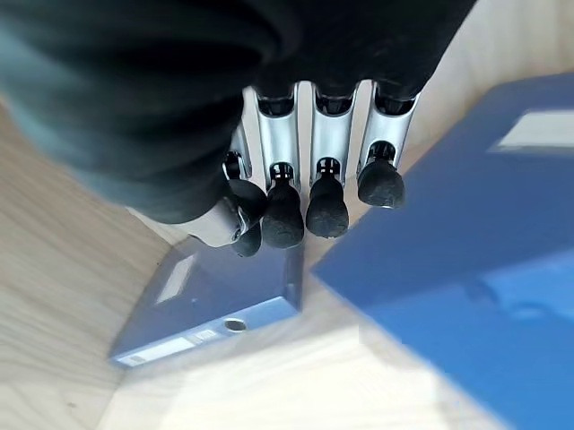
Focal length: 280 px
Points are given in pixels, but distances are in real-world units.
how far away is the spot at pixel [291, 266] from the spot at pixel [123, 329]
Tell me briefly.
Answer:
About 10.9 inches, straight-line.
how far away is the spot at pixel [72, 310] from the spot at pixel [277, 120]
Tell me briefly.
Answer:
About 16.0 inches, straight-line.
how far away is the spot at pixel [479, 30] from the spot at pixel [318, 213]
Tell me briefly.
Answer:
About 13.9 inches, straight-line.
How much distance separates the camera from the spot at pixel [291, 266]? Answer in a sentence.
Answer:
That's 13.1 inches.
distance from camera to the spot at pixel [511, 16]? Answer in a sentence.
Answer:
The camera is 11.7 inches from the spot at pixel [511, 16].
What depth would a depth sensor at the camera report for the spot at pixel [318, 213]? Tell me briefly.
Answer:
About 4.5 inches from the camera.
